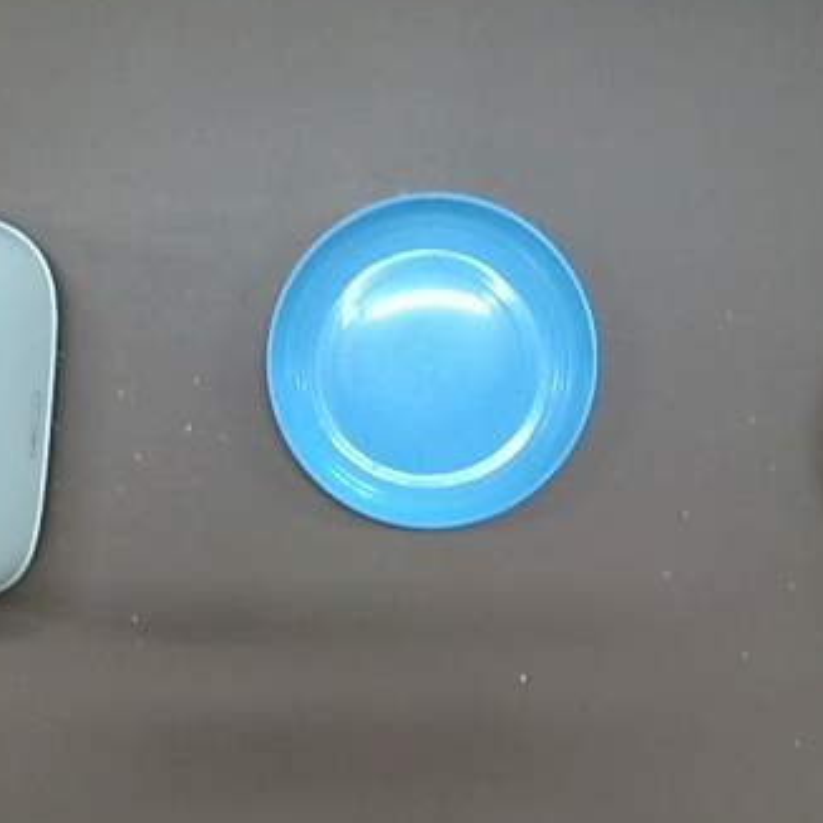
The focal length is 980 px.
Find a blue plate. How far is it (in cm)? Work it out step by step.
Pixel: (436, 348)
Opposite edges: (432, 195), (432, 527)
Apparent span = 527 - 195 = 332 px
Physical span ≈ 19.7 cm
Distance from the camera = focal length · physical span / apparent span = 980 · 19.7 / 332 = 58.2 cm
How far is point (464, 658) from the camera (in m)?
0.641
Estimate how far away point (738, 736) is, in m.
0.651
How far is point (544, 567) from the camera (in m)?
0.631
